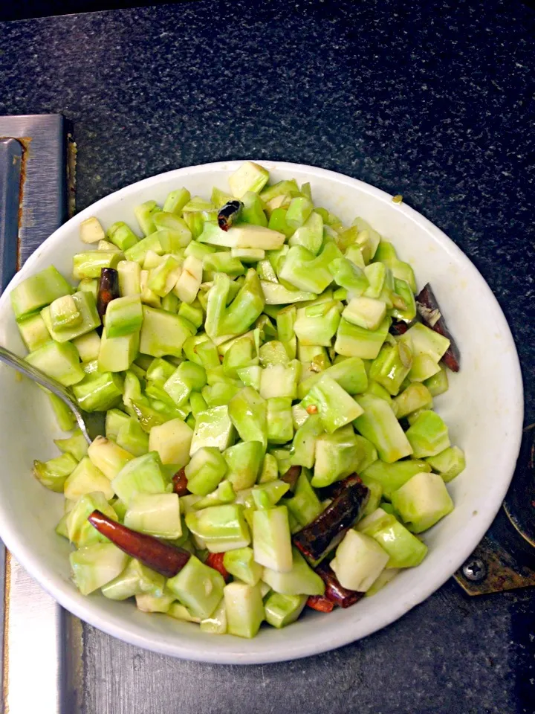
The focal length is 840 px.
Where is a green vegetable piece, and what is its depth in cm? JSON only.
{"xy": [383, 429], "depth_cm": 36.1}
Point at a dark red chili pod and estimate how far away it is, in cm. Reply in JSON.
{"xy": [142, 546], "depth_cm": 32.8}
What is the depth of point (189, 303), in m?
0.391
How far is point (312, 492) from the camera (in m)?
0.358
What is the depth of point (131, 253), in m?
0.405
